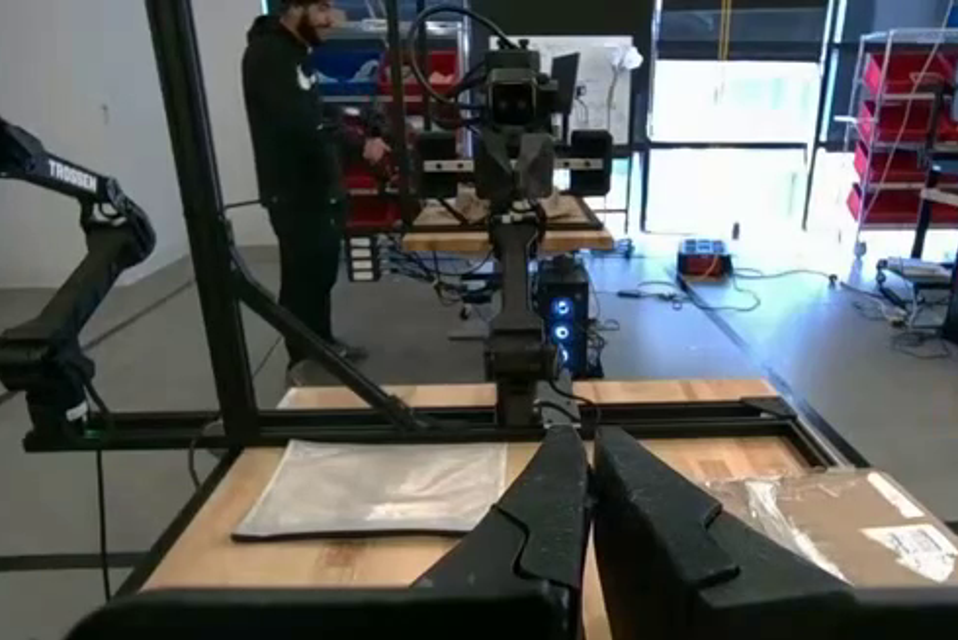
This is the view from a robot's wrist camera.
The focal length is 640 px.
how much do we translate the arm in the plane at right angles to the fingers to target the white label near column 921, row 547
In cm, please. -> Right: 26.3 centimeters and down: 23.6 centimeters
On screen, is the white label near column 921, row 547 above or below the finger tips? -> Below
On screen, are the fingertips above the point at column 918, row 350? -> No
